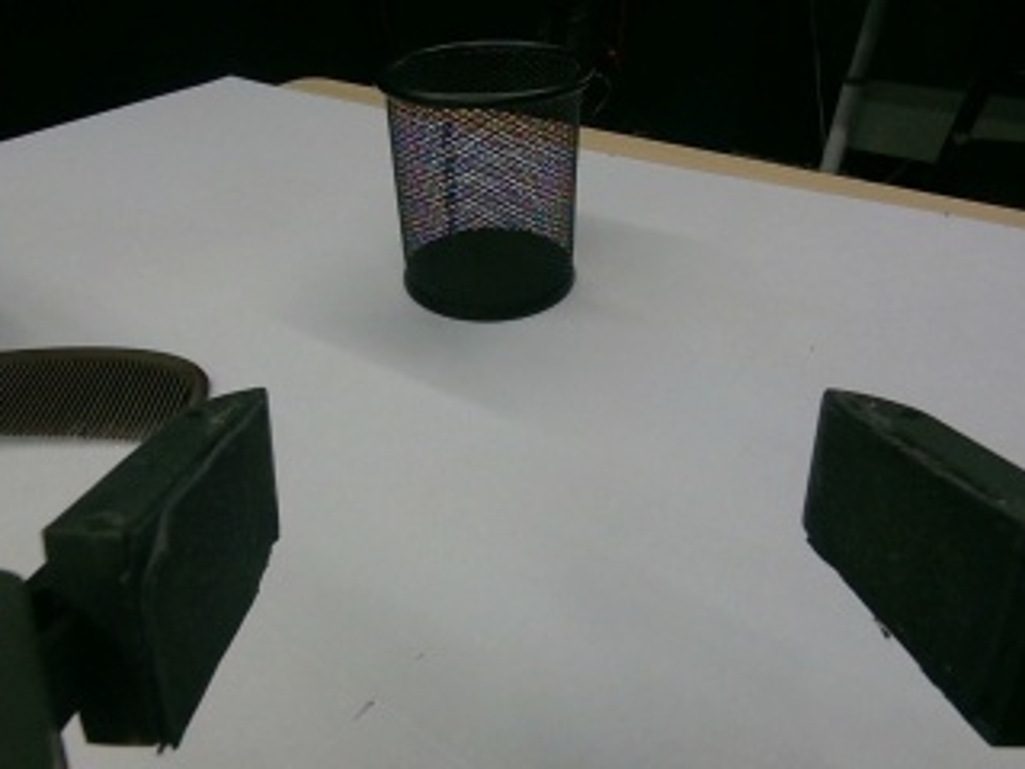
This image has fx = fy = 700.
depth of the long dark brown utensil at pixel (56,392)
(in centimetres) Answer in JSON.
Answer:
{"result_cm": 27.4}
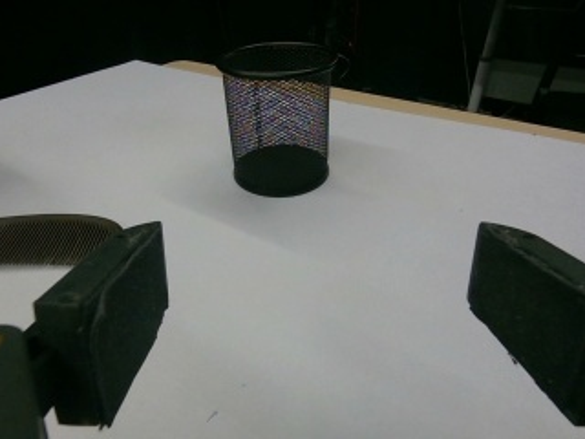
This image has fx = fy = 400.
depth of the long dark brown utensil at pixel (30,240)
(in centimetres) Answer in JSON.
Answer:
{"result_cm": 27.7}
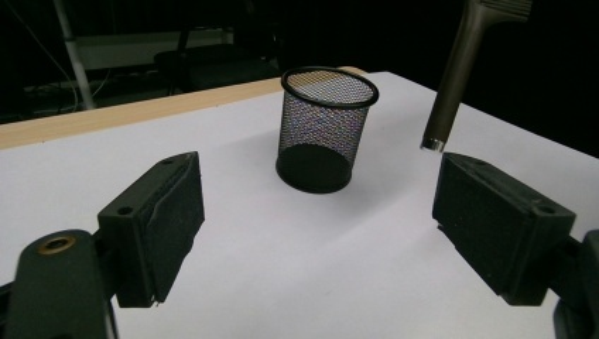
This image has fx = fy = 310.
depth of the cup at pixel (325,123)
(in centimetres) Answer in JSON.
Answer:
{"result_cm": 25.7}
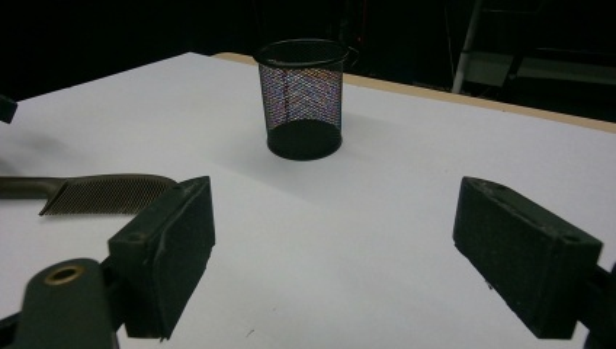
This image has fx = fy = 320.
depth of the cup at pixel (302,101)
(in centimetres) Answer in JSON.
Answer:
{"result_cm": 28.6}
